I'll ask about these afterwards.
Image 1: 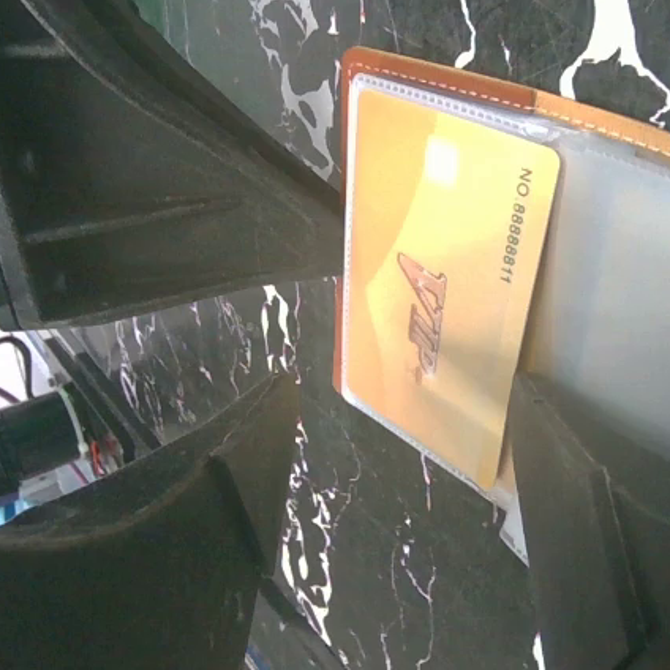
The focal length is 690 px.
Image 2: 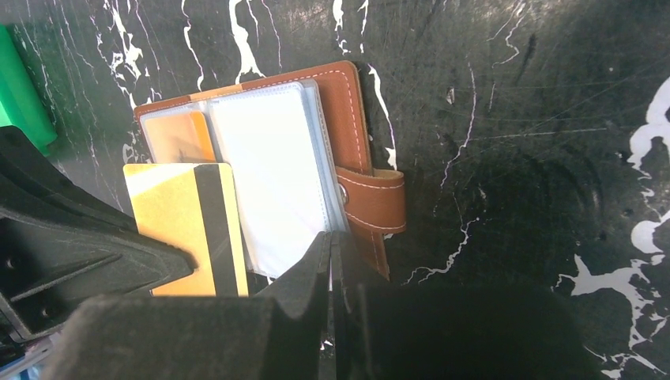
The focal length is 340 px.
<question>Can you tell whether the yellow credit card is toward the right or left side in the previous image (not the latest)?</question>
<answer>right</answer>
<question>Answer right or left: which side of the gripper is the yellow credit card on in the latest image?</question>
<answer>left</answer>
